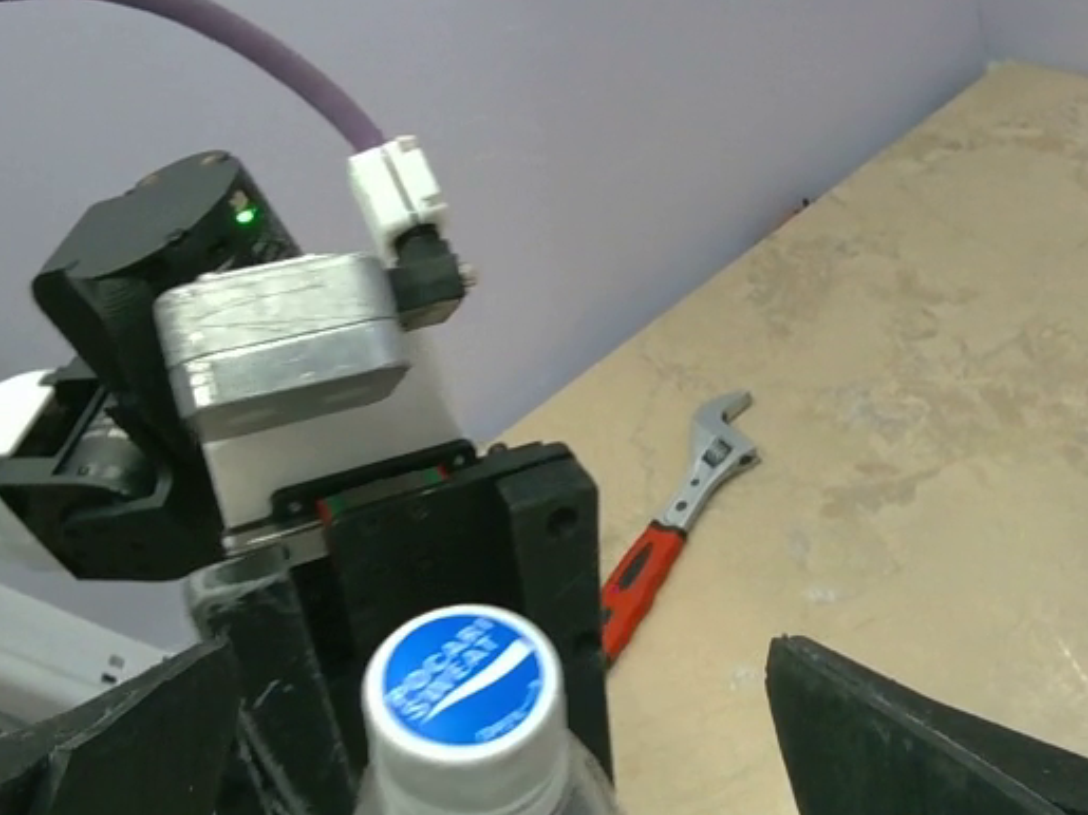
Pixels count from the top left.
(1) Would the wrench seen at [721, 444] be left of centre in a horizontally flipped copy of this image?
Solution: yes
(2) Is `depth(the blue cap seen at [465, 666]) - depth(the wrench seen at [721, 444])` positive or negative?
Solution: negative
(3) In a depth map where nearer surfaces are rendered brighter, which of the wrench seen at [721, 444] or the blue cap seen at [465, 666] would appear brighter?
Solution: the blue cap
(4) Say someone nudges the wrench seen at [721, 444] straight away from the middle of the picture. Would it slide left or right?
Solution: right
